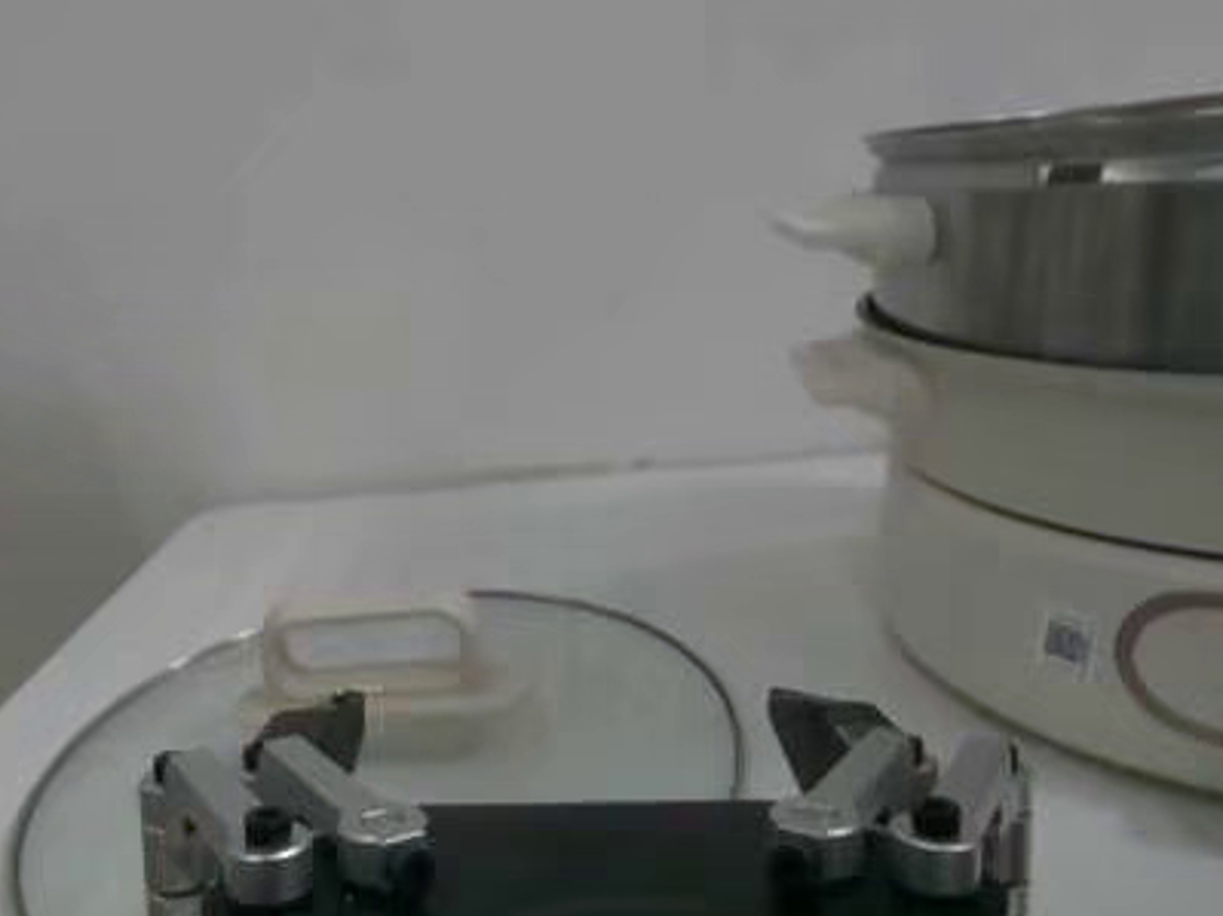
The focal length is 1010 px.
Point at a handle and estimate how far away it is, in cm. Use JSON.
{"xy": [872, 225], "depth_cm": 36.7}
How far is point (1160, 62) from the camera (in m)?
0.63
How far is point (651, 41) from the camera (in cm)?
64.7
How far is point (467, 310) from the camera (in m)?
0.71
